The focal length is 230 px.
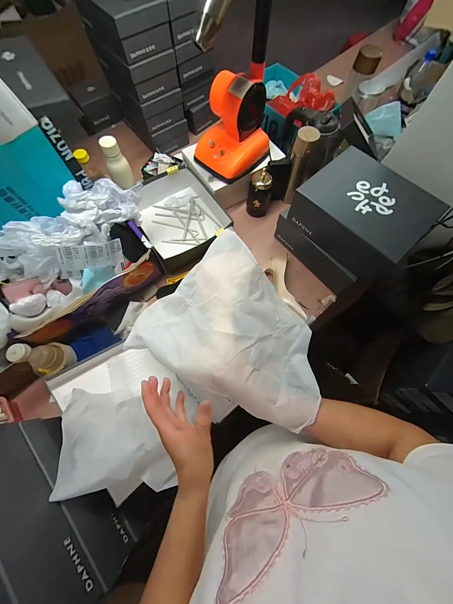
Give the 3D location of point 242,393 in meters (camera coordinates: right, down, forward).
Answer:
(0.025, 0.140, 0.351)

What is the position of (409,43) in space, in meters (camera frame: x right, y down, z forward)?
(0.944, -1.336, 1.185)

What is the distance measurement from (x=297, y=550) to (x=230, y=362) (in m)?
0.21

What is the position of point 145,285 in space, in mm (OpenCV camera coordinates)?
(-253, -53, 716)

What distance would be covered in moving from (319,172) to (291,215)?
130 mm

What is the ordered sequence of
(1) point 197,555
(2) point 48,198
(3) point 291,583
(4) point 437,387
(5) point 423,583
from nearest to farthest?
(5) point 423,583, (3) point 291,583, (1) point 197,555, (2) point 48,198, (4) point 437,387

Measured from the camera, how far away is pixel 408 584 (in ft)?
0.54

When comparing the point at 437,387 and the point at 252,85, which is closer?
the point at 252,85

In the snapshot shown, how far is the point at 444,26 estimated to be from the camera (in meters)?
0.90

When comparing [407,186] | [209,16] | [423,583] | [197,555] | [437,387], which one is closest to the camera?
[423,583]

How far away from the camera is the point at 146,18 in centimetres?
62.6

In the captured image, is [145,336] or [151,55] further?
[151,55]

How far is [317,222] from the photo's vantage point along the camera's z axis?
622 millimetres

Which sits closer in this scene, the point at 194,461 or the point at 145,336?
the point at 194,461

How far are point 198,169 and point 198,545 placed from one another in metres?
0.90

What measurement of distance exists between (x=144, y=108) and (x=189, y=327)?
0.83 m

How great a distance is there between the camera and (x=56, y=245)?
1.779ft

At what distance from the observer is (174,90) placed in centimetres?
80.6

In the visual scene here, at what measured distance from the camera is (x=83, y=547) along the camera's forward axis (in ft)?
1.15

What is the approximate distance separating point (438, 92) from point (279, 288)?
0.57 metres

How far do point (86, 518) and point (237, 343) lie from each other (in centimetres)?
38.9

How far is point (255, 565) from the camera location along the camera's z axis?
206 millimetres

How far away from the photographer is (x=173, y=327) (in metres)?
0.40
